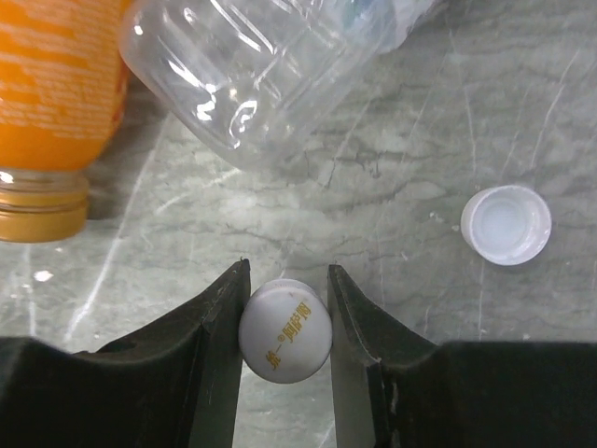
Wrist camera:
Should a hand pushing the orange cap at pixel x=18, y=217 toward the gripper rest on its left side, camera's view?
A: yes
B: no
A
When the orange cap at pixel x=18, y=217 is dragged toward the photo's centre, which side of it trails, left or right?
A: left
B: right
A
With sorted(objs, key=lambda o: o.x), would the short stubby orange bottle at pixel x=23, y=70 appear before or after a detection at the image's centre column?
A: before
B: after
A
